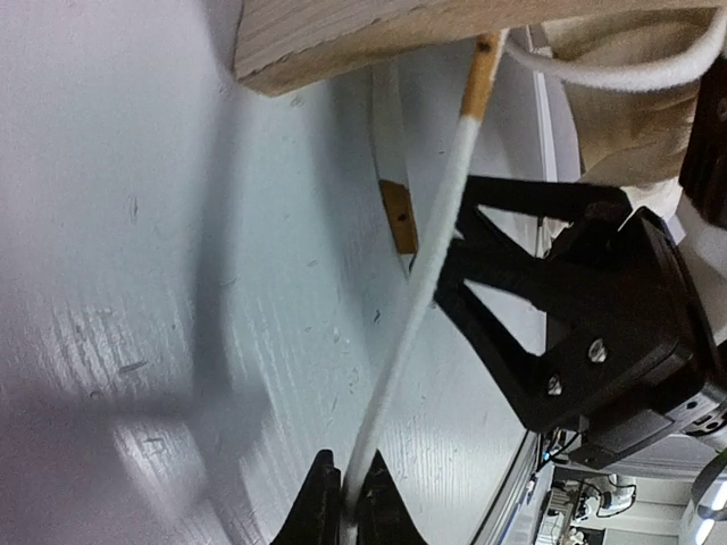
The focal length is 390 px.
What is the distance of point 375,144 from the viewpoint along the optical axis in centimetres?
14.8

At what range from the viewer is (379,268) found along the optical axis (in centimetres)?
15.2

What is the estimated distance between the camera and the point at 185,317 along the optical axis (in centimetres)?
8.6

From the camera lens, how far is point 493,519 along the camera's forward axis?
12.58 inches

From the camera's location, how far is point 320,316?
12.5cm

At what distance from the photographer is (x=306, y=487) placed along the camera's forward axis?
72mm

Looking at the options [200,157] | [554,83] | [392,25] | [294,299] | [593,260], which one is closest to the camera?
[392,25]

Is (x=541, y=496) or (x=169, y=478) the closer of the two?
(x=169, y=478)

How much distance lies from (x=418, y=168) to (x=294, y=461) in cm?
13.5

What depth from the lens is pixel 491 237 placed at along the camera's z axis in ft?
0.528

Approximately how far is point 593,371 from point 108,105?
0.491ft

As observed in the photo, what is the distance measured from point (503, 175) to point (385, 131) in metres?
0.190

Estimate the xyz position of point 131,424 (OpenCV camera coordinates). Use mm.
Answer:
(-51, 36, 73)

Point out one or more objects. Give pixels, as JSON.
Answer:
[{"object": "white cushion tie", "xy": [423, 285]}]

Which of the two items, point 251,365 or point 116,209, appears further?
point 251,365

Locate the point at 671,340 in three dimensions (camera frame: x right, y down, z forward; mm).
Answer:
(89, 21, 82)

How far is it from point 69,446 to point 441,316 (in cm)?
17.5

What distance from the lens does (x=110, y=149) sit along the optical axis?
69 millimetres
